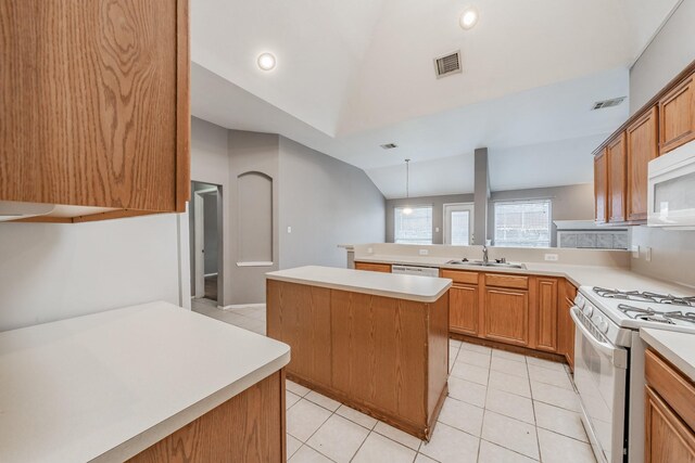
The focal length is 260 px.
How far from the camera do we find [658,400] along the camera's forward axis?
101cm

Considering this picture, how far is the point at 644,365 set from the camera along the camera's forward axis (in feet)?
3.73

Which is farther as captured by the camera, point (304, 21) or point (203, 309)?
point (203, 309)

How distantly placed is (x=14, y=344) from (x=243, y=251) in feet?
11.4

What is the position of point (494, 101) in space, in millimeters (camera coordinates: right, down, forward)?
(1709, -1513, 3016)

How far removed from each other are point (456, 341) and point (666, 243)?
76.5 inches

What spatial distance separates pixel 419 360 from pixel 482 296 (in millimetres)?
1636

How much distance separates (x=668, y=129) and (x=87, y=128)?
8.48 ft

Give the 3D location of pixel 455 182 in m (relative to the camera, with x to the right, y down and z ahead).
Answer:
(2.76, -1.25, 6.62)

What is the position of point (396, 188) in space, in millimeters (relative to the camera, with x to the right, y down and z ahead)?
(1423, -1251, 7477)

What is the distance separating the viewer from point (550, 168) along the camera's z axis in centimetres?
548

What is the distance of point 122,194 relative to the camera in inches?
17.8

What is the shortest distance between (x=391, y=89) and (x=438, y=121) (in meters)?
0.79

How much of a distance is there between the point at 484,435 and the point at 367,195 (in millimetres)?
5824

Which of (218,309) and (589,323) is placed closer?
(589,323)

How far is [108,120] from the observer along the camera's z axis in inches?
17.0

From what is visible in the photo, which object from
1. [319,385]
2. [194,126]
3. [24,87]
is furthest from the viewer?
[194,126]

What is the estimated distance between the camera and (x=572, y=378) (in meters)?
2.18

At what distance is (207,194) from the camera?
522 cm

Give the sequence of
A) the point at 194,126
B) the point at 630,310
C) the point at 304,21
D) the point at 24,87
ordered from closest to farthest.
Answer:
the point at 24,87 < the point at 630,310 < the point at 304,21 < the point at 194,126

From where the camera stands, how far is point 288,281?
2.08 metres

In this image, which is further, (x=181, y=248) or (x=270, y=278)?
(x=270, y=278)

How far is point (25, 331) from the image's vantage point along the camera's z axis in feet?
3.10
